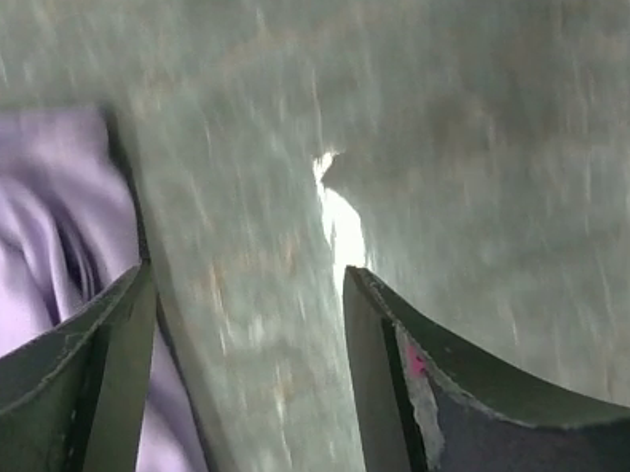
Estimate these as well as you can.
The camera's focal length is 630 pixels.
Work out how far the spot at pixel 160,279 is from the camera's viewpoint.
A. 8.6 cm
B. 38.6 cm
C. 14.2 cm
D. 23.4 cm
D.
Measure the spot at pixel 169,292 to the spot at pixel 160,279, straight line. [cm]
0.6 cm
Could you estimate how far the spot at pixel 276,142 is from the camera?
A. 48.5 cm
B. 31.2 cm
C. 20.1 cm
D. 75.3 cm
C.
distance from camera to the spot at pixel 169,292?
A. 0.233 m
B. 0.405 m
A.
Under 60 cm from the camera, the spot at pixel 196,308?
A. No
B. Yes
B.
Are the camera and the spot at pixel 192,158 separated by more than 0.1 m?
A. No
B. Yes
B.
